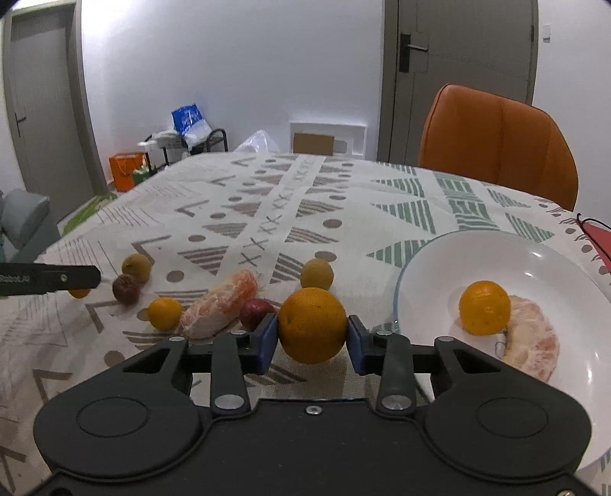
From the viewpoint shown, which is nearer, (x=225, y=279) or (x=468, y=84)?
(x=225, y=279)

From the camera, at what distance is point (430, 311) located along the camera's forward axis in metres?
0.177

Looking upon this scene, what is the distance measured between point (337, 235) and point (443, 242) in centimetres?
10.3

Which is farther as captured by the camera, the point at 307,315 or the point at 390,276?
the point at 390,276

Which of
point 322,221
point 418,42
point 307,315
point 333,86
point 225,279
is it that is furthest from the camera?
point 333,86

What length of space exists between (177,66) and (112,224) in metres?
1.894

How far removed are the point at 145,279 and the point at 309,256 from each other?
5.92 inches

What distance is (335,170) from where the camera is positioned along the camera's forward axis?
41.7cm

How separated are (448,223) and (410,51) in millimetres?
1429

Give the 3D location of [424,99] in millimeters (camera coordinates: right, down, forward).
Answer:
(609, -847, 1329)

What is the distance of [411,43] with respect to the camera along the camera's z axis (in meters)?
1.158

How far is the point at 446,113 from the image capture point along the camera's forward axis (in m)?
0.550

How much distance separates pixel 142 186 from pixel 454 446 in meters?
0.498

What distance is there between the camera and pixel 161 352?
7.8cm

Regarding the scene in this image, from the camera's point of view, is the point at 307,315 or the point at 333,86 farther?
the point at 333,86

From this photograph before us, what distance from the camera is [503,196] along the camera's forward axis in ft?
1.194

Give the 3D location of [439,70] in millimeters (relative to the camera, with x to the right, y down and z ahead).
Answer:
(680, -987, 1204)

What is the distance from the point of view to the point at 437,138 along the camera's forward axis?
0.554m

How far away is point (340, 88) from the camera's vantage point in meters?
1.432

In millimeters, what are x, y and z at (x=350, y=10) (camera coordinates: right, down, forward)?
(201, -1317, 1128)

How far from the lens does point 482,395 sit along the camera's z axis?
2.06 inches

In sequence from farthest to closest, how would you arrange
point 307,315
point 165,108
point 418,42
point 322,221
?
point 165,108, point 418,42, point 322,221, point 307,315

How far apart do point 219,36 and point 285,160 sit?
1614mm
